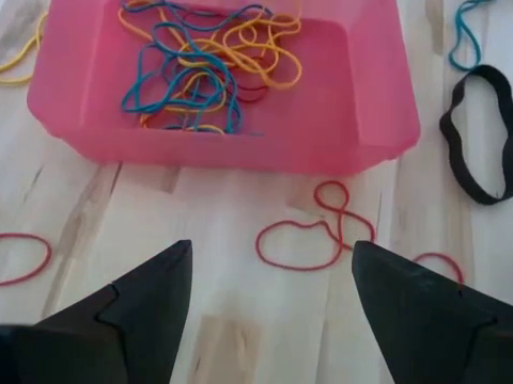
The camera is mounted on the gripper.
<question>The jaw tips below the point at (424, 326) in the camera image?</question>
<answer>no</answer>
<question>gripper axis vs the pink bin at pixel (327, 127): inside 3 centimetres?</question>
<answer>no</answer>
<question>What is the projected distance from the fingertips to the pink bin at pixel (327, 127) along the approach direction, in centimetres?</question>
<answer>approximately 21.0 centimetres</answer>
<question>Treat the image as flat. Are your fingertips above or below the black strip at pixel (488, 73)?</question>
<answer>below</answer>
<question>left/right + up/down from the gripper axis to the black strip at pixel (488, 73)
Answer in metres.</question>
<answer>0.238 metres to the right, 0.054 metres up</answer>
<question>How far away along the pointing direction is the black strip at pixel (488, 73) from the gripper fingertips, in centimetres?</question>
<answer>approximately 27.3 centimetres</answer>
